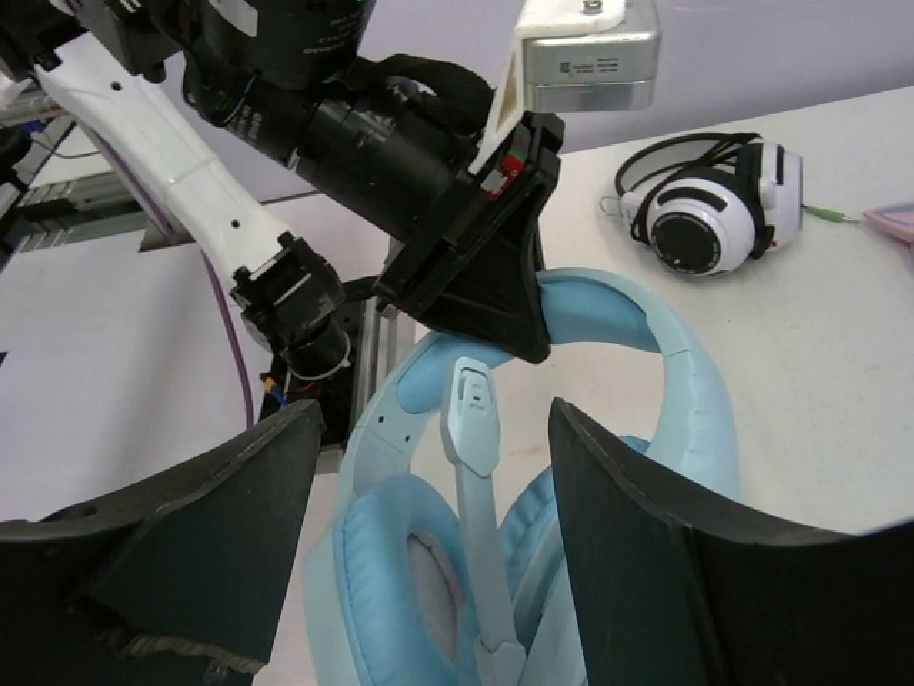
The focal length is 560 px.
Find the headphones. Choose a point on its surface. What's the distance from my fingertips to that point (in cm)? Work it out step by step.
Where the fingertips would meet: pixel (433, 413), depth ≈ 14.9 cm
Headphones: pixel (709, 217), depth ≈ 47.0 cm
Forward = object depth - fingertip depth = 47.0 - 14.9 = 32.1 cm
Right of the fingertips ≈ 21.9 cm
Down from the fingertips ≈ -12.9 cm
Straight-line distance = sqrt(forward^2 + right^2 + down^2) = sqrt(32.1^2 + 21.9^2 + (-12.9)^2) = 40.9 cm
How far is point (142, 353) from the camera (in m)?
0.646
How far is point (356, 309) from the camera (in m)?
0.602
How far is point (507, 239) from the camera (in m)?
0.237
